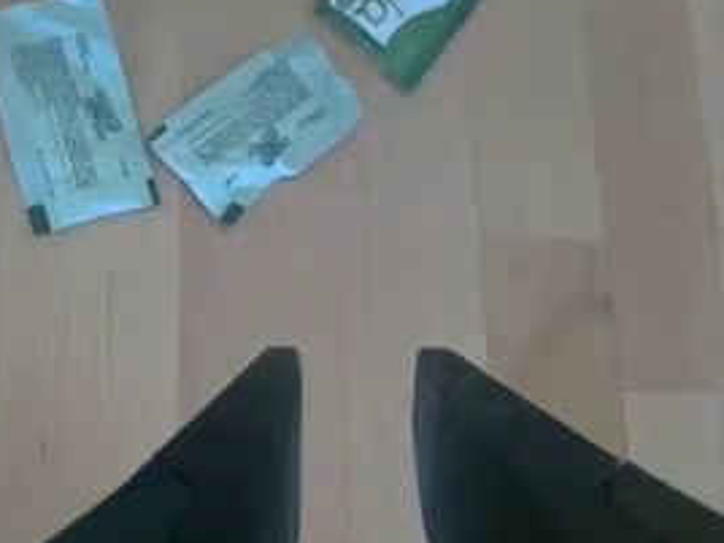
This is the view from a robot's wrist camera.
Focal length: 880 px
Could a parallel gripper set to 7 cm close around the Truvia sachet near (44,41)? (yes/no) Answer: Yes
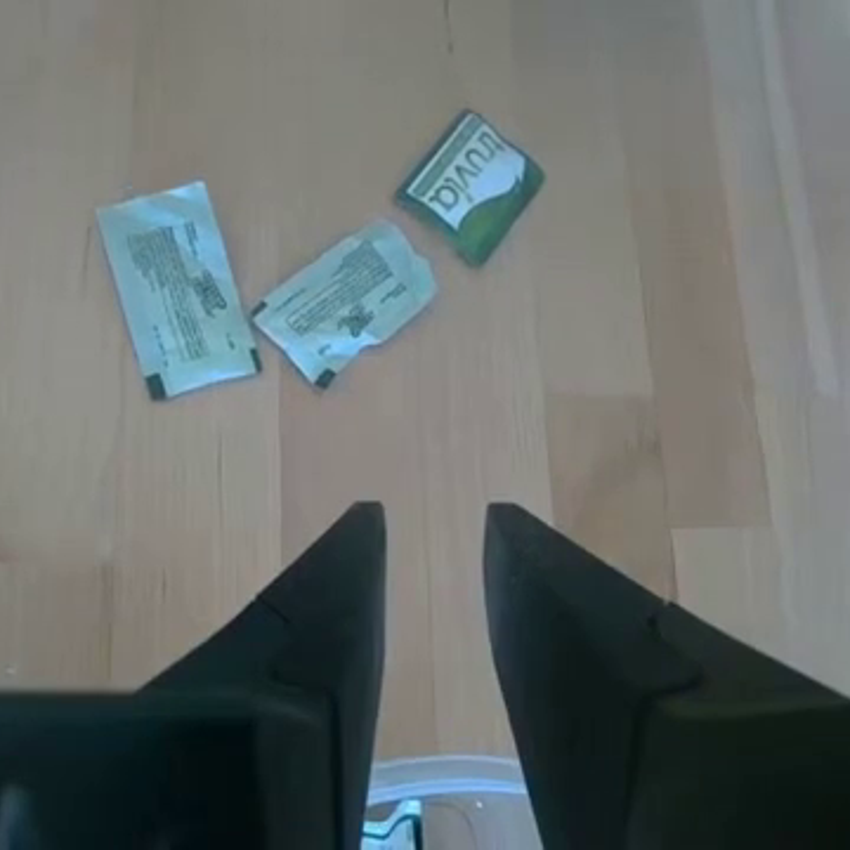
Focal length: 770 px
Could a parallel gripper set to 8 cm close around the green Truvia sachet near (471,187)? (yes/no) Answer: Yes
